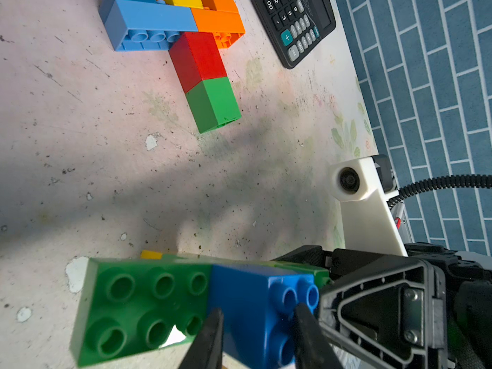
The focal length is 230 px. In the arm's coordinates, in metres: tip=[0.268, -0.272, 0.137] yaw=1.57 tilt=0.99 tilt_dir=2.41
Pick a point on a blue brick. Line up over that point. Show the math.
Blue brick: at (249, 297)
Going straight down, the gripper lands at: (258, 307)
Error right in the image ≈ -0.004 m
Error up in the image ≈ 0.005 m
Image right, in the arm's axes = (cos(yaw), sin(yaw)) = (cos(1.57), sin(1.57)) = (0.001, 1.000)
Image up, in the arm's axes = (-sin(yaw), cos(yaw)) = (-1.000, 0.001)
Move = error right × image right + error up × image up = -0.004 × (0.001, 1.000) + 0.005 × (-1.000, 0.001) = (-0.005, -0.004) m
Goal = tip + move = (0.268, -0.272) + (-0.005, -0.004) = (0.263, -0.276) m
Length of the move = √((-0.005)² + (-0.004)²) = 0.006 m
Lined up to begin with (within 0.02 m)? 0.006 < 0.02, so yes
